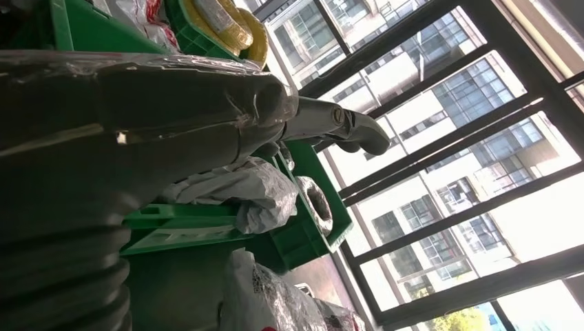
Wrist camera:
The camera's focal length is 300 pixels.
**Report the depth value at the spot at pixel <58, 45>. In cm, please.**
29.5cm

